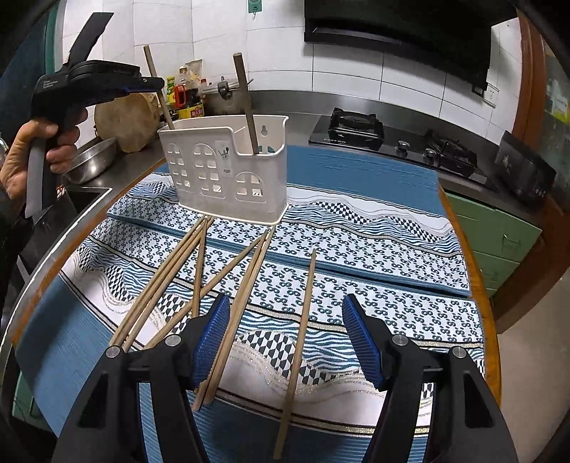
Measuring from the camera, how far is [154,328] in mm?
203

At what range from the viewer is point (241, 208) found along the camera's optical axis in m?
0.307

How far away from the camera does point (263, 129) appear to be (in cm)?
27.1

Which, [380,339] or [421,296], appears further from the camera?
[421,296]

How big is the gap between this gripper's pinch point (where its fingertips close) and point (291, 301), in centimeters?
10.4

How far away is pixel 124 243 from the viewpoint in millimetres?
297

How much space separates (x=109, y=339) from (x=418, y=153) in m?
0.944

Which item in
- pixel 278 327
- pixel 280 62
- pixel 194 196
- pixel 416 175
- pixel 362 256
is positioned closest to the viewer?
pixel 278 327

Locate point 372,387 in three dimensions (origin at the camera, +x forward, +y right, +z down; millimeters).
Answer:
(161, 82, 136)

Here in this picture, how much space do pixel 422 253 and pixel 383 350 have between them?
25.6cm

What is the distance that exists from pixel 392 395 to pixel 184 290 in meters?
0.246

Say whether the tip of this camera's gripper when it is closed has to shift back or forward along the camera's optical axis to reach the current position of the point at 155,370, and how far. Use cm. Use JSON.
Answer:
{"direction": "back", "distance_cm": 7.3}

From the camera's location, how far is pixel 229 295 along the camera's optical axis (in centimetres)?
23.8

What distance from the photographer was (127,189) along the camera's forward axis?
17.85 inches

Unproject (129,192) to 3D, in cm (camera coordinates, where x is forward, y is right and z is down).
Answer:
(39.9, -35.2, -11.2)

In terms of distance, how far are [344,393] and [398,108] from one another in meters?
1.110

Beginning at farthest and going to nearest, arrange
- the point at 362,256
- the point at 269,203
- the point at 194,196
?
the point at 194,196 > the point at 269,203 > the point at 362,256

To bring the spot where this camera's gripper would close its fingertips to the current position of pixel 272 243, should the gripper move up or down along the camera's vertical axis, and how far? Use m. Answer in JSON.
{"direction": "up", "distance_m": 0.035}

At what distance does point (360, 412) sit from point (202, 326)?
166 mm

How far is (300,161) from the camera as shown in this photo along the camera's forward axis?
1.491 ft

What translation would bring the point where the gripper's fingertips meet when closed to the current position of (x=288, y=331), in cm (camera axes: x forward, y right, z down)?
(7.7, 0.3, 5.2)

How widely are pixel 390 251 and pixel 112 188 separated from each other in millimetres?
695

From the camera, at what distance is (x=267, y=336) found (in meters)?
0.205

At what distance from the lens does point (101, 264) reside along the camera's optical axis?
26.6 centimetres

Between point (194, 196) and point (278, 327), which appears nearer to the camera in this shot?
point (278, 327)

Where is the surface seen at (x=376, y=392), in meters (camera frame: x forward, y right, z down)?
(0.156, 0.086, 0.140)

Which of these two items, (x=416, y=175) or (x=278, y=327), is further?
(x=416, y=175)
